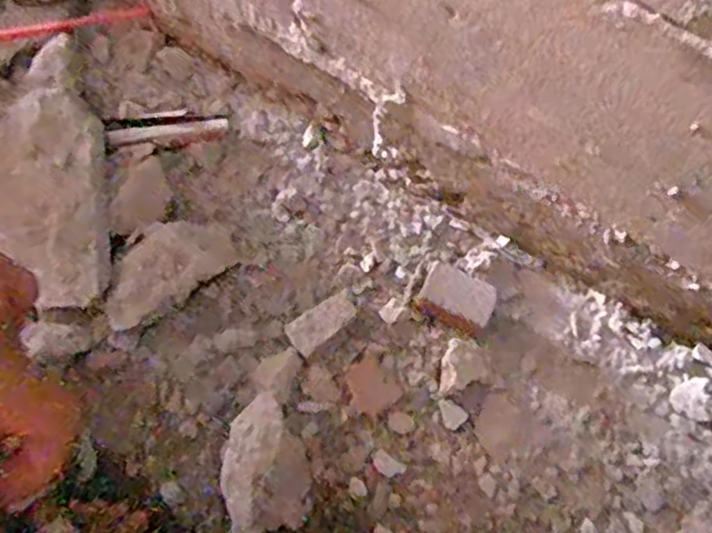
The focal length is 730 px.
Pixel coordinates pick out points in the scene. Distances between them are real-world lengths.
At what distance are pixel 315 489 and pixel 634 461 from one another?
11.02 inches

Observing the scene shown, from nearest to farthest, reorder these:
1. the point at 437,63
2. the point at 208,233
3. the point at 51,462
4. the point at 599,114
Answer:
the point at 599,114 < the point at 437,63 < the point at 51,462 < the point at 208,233

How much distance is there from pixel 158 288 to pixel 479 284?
0.281 metres

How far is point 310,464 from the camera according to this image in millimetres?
635

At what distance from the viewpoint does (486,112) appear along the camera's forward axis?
499 mm

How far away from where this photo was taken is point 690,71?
1.149 ft

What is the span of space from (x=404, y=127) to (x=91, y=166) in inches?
10.65

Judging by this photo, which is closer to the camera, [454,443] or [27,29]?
[454,443]

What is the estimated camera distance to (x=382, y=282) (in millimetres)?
680

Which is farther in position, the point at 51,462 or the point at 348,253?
the point at 348,253

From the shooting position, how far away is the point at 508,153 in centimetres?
52.4

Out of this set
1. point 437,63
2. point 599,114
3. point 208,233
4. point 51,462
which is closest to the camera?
point 599,114

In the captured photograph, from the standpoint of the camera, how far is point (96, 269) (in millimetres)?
627

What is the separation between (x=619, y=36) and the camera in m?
0.358

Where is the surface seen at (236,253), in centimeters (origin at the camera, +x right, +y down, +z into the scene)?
(-10.9, -1.1, 67.5)

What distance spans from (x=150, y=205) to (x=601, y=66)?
1.358 feet

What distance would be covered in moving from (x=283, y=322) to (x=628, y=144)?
0.351m

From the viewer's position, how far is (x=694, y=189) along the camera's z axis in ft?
1.404

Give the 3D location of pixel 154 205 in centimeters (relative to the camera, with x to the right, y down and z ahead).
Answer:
(-17.8, -5.3, 65.5)

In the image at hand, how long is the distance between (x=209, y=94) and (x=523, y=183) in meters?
0.338

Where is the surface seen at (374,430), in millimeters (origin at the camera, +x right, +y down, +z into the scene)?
(17, 146, 641)

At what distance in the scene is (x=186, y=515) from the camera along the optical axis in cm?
62.5

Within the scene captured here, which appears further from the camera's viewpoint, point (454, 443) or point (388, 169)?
point (388, 169)
